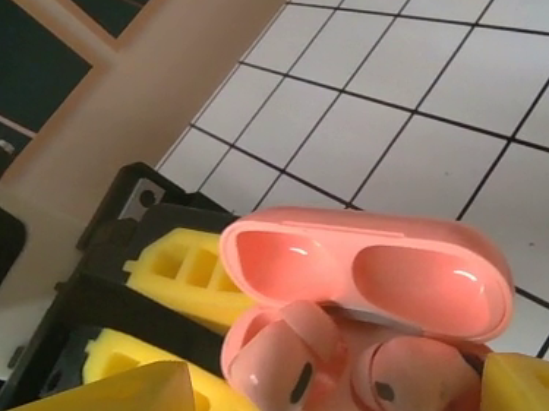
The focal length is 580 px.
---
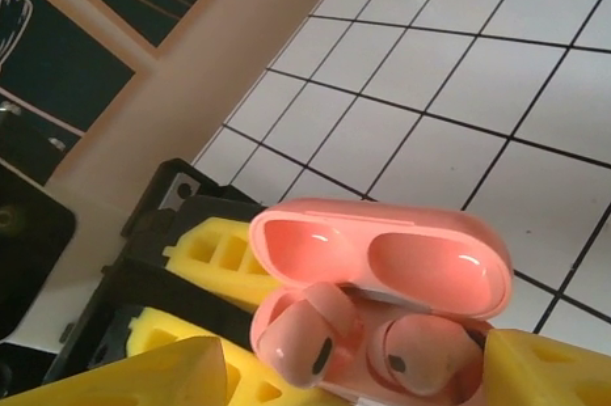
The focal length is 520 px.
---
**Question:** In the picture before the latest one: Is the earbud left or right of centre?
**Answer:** right

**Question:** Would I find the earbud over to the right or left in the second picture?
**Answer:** right

